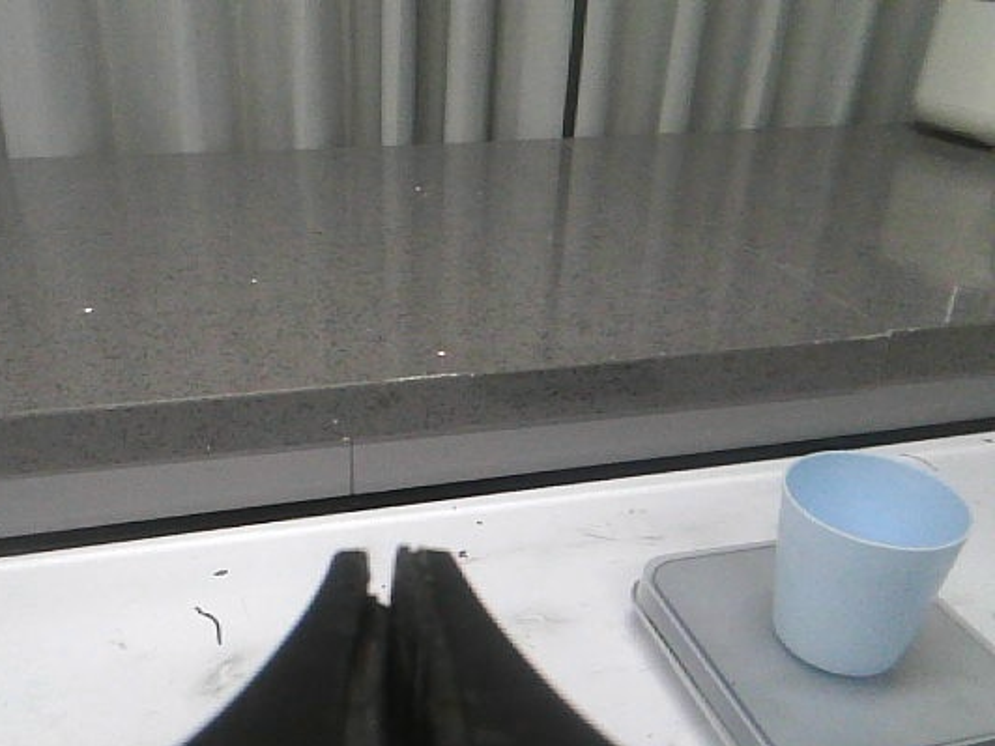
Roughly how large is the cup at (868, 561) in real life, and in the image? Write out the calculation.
Actual span ~ 10.1 cm
Edge pixels: (852, 676), (883, 457)
Span in the image = sqrt((883 - 852)**2 + (676 - 457)**2) = 221 px
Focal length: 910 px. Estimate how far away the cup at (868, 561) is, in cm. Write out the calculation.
Depth = focal length * actual span / span in the image = 910 * 10.1 / 221 = 41.6 cm
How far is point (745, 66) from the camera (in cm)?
121.3
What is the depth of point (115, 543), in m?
0.576
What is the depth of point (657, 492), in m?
0.625
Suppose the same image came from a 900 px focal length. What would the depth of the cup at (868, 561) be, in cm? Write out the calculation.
Depth = focal length * actual span / span in the image = 900 * 10.1 / 221 = 41.1 cm
